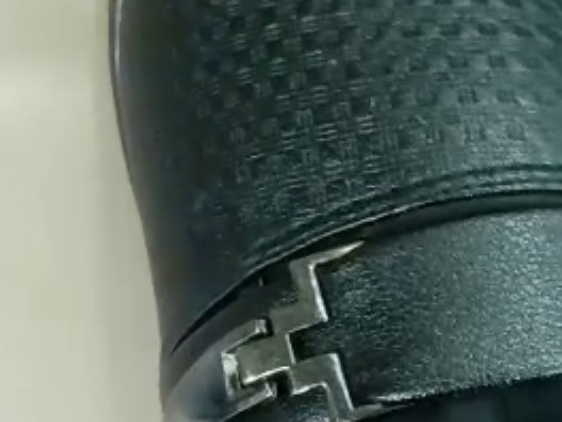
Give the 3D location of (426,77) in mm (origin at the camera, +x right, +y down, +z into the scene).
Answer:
(21, -19, 107)

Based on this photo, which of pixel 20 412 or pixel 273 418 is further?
pixel 20 412

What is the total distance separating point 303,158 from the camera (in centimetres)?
10.7

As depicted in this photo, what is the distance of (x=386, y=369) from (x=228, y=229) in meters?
0.031

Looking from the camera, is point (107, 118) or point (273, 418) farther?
point (107, 118)

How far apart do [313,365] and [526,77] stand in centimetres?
5.2

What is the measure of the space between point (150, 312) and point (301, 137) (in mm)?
89

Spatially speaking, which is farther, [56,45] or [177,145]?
[56,45]

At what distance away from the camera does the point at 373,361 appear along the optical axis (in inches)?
3.73

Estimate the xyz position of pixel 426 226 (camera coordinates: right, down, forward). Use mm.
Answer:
(19, 2, 100)

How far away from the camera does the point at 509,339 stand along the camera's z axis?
94 mm

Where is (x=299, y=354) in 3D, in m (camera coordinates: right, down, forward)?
(0.003, 0.018, 0.097)

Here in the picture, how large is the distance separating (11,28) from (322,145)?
8.6 cm

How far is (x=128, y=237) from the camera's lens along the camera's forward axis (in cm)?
17.6

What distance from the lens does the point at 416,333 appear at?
95 millimetres

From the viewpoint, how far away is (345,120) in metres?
0.107

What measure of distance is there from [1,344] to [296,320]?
0.337ft

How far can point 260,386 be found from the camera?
0.098 m

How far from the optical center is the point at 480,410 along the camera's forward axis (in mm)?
92

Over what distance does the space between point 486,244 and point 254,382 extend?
0.035m

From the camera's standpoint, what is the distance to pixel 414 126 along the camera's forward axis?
105 millimetres
